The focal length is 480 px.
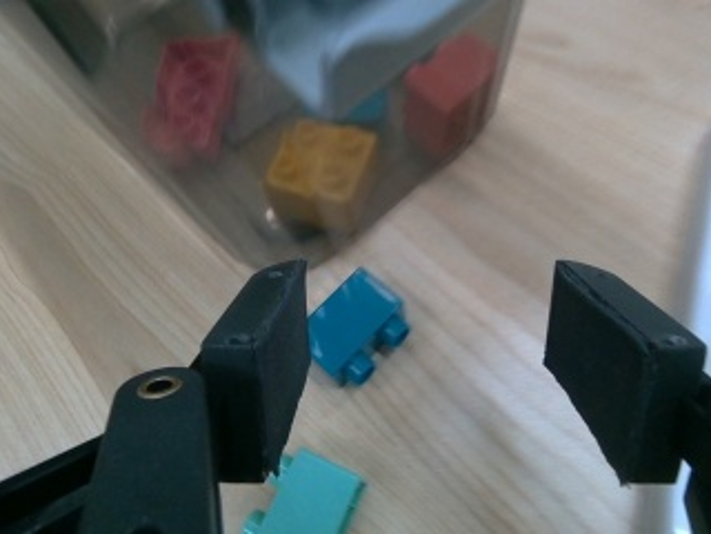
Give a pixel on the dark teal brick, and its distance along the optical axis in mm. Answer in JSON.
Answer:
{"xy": [356, 325], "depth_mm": 147}

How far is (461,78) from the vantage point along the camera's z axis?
148mm

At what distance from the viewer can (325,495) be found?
12.9 centimetres

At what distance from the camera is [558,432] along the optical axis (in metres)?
0.138

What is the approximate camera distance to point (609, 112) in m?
0.190

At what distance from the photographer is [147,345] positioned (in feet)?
0.567

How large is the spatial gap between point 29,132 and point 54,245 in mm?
72

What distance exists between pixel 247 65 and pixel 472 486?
0.397 ft

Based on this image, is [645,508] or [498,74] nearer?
[645,508]

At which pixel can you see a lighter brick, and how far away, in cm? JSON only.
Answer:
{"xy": [303, 495], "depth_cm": 13.0}

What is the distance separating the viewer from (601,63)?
203 mm

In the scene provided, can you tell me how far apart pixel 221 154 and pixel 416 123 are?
6.7 centimetres

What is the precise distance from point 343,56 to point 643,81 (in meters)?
0.187

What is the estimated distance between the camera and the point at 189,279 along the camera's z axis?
183 millimetres

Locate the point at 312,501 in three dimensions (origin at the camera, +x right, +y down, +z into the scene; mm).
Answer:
(-11, 62, 129)

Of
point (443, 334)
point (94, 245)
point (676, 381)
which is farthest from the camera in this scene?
point (94, 245)

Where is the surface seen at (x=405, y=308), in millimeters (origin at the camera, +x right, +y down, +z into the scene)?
(17, 14, 164)

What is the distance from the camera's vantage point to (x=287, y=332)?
0.084 metres

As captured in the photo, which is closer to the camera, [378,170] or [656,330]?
[656,330]
